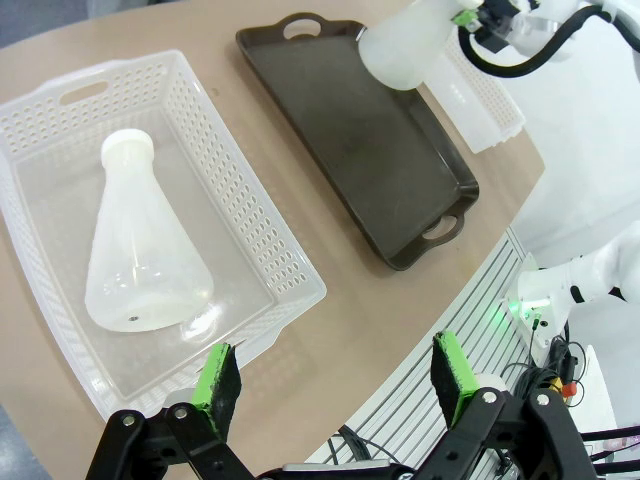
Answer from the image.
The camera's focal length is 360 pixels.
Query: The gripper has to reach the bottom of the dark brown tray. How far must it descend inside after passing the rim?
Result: Roughly 23 mm.
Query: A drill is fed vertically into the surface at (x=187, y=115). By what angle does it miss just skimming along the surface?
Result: Roughly 3°.
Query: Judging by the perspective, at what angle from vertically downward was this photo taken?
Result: Roughly 35°.
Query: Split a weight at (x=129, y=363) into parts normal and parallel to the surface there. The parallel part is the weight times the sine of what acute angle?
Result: Roughly 1°.
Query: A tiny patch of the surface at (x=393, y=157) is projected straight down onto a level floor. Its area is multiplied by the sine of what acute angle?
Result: Roughly 89°.
